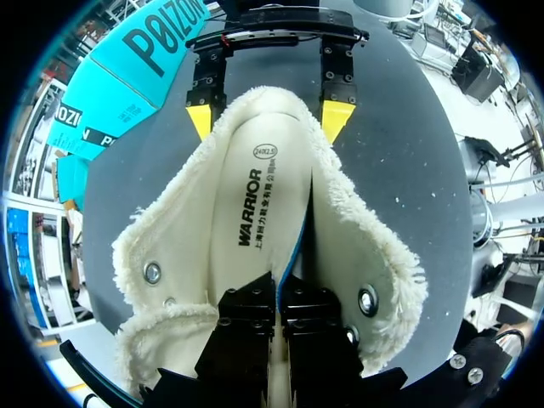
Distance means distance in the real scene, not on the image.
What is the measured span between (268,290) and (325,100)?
0.104 meters

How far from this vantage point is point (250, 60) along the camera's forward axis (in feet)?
0.550

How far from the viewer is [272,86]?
155mm

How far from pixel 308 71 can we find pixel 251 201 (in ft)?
0.517

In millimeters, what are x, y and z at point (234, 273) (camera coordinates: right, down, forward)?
(-25, 37, 98)

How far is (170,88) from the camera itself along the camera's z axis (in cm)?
19.2

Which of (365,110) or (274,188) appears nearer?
(274,188)

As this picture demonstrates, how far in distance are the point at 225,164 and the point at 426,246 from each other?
6.61 inches

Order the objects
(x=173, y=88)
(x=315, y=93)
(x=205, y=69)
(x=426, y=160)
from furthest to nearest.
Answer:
(x=173, y=88) > (x=315, y=93) > (x=426, y=160) > (x=205, y=69)

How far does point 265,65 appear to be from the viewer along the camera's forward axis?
0.162 metres

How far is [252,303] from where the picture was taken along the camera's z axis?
72 millimetres

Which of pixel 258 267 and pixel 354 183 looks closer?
pixel 258 267

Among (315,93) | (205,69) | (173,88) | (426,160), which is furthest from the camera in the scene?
(173,88)

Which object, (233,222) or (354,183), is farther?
(354,183)

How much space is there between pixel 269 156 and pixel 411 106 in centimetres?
16.3

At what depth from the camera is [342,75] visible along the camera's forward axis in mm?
77

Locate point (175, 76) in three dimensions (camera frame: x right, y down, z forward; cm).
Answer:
(-16.4, -21.3, 19.5)

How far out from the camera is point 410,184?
11.9 centimetres

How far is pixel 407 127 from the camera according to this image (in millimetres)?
124

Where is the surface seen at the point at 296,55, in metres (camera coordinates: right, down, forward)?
(0.023, -0.184, 0.157)

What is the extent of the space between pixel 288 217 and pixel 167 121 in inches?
8.06

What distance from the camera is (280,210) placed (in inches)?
3.97

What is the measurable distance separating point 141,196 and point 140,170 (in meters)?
0.038
